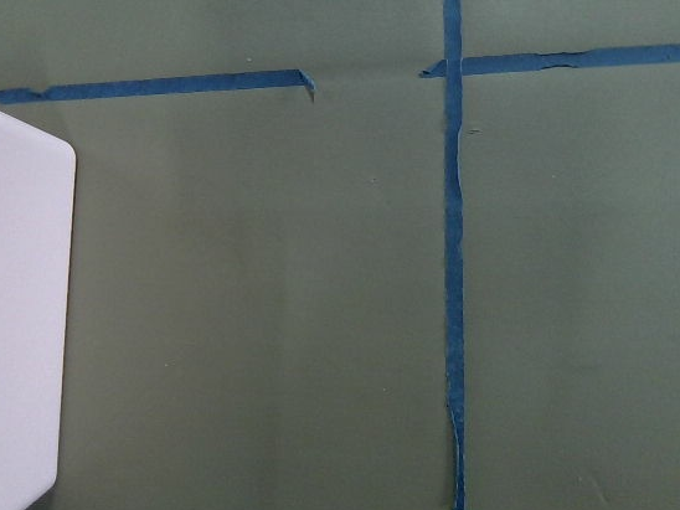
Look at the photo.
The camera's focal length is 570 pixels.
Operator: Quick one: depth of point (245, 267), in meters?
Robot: around 0.348 meters
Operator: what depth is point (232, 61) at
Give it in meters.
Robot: around 0.348 meters
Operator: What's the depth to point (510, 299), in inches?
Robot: around 12.8 inches
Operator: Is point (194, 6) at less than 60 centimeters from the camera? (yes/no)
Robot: yes
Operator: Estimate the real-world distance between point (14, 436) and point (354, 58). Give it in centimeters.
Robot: around 28.9 centimeters
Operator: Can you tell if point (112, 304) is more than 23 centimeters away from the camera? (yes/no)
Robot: yes
